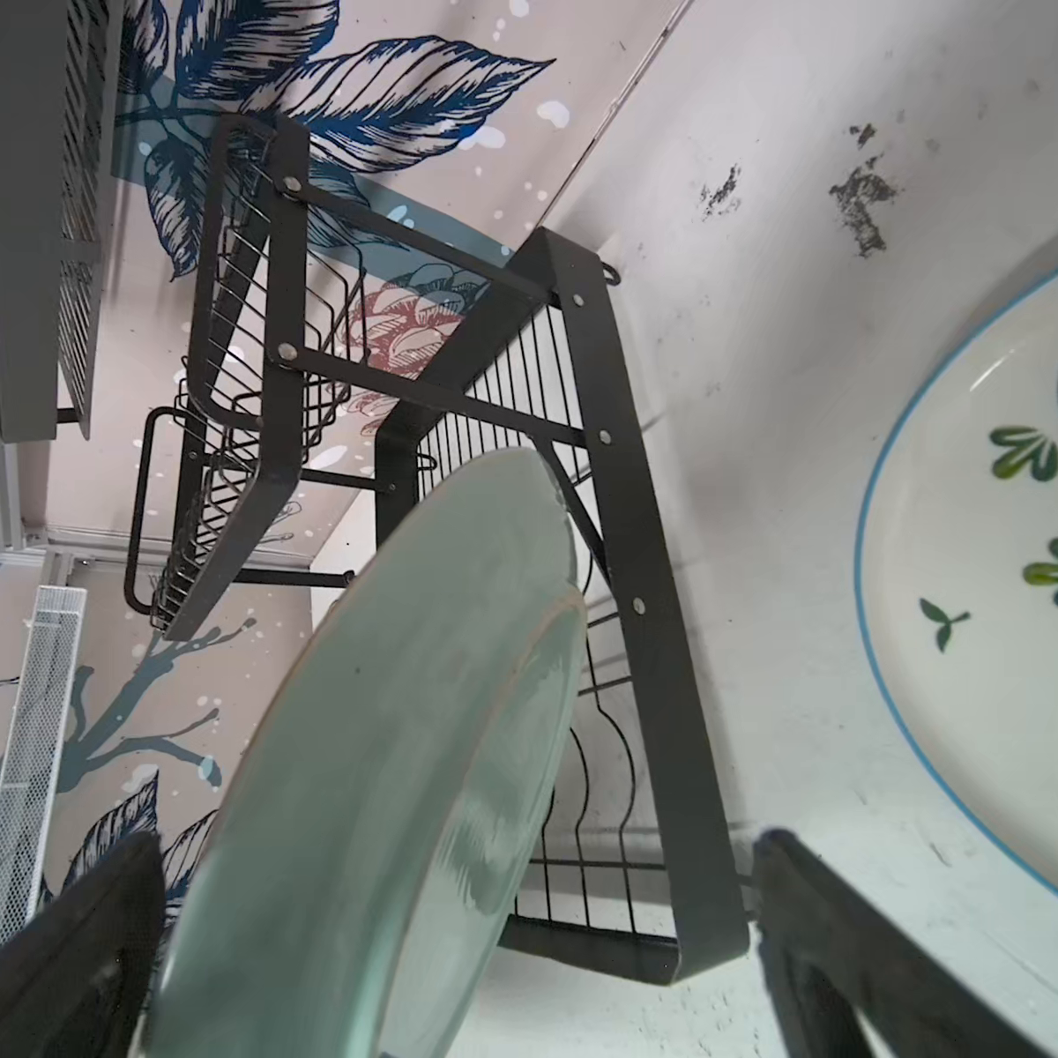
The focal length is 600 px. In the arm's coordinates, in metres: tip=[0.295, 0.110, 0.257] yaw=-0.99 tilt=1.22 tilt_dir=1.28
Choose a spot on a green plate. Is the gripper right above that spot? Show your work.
Green plate: at (394, 733)
Spot straight below the gripper: (1024, 794)
Error right in the image ≈ -0.007 m
Error up in the image ≈ 0.019 m
Image right, in the arm's axes = (cos(yaw), sin(yaw)) = (cos(-0.99), sin(-0.99)) = (0.549, -0.836)
Image up, in the arm's axes = (-sin(yaw), cos(yaw)) = (0.836, 0.549)
Move = error right · image right + error up · image up = -0.007 · (0.549, -0.836) + 0.019 · (0.836, 0.549) = (0.012, 0.016) m
Goal = tip + move = (0.295, 0.110) + (0.012, 0.016) = (0.307, 0.126) m
Distance to move = √(0.012² + 0.016²) = 0.02000 m
Lined up (within 0.02 m)? 0.02000 ≥ 0.02, so no
